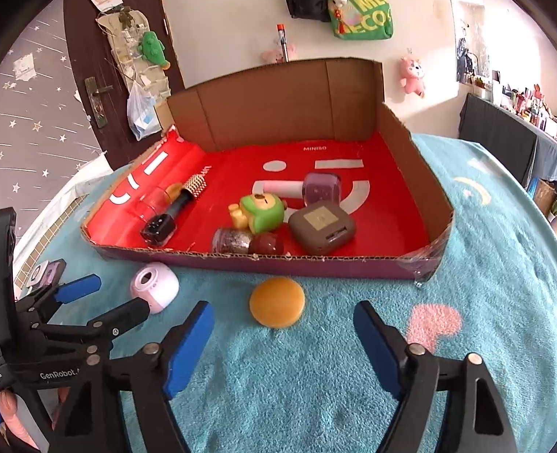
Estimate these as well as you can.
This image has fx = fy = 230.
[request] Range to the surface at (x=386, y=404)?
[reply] Approximately 8.9 cm.
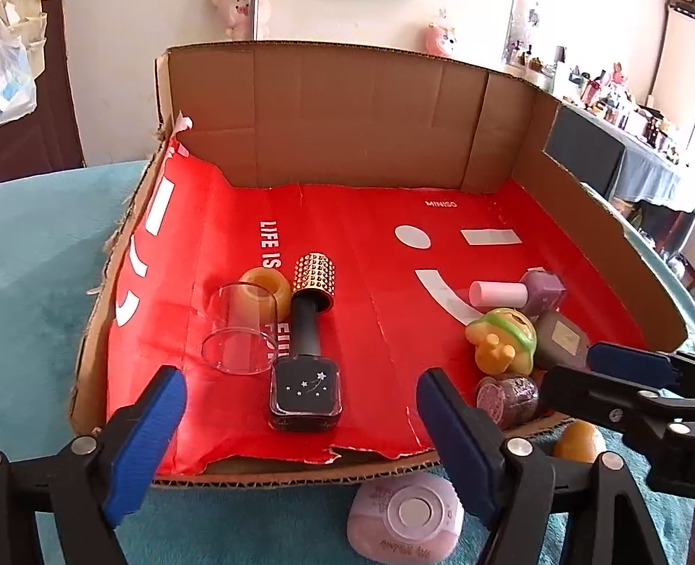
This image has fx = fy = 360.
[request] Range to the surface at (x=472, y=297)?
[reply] Approximately 23.8 cm.
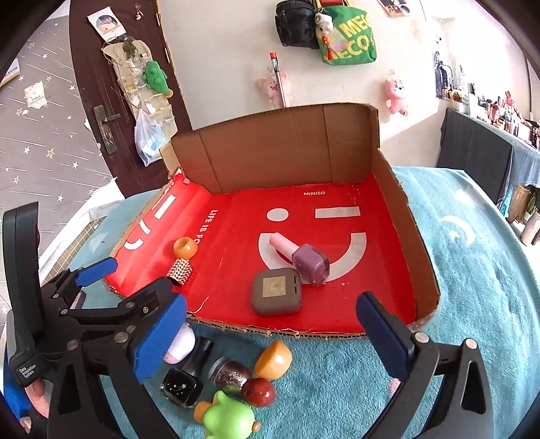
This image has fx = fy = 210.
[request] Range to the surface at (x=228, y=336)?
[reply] Approximately 18.7 cm.
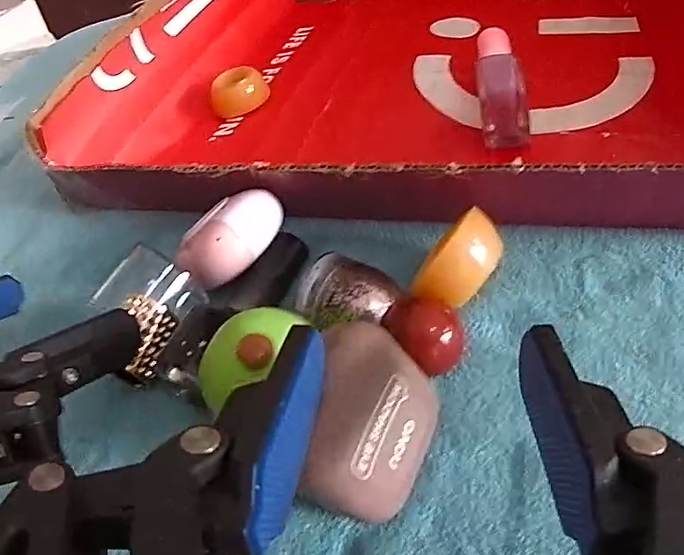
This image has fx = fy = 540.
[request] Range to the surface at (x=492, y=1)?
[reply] Approximately 33.8 cm.
